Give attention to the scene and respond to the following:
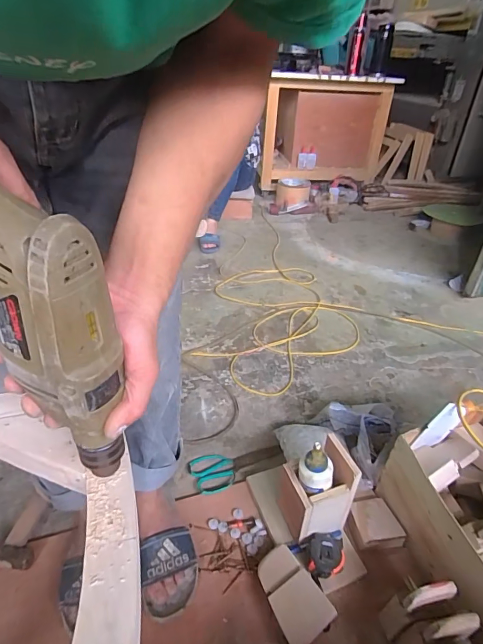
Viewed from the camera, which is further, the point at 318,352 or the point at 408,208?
the point at 408,208

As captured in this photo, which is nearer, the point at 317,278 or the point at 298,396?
the point at 298,396

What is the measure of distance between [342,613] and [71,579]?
480mm

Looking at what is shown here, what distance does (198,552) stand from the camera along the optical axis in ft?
2.505

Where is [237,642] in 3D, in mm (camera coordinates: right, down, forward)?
(-7, 529, 651)

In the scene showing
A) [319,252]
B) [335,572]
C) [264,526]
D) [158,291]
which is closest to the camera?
[158,291]

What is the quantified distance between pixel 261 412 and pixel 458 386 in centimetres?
61.3

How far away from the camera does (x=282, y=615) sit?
657 millimetres

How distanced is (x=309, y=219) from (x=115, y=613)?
227.9cm

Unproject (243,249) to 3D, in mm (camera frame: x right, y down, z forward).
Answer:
(12, -352, 1921)

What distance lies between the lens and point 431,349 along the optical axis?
136.7 cm

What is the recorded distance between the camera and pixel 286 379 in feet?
3.964

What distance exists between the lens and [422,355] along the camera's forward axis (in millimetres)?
1344

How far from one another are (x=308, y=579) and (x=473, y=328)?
1.152 m

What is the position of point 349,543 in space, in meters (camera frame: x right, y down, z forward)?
(0.213, 0.436, 0.777)

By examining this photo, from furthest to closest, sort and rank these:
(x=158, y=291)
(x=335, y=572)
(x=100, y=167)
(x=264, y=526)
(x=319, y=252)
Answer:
(x=319, y=252) > (x=264, y=526) > (x=335, y=572) > (x=100, y=167) > (x=158, y=291)

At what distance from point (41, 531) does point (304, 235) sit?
5.738 feet

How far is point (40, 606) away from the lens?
68.1 cm

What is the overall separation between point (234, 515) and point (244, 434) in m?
0.227

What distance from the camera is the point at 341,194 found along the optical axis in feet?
8.210

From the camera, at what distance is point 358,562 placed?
0.750m

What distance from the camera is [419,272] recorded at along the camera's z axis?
185.8cm

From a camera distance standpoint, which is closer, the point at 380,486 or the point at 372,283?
the point at 380,486
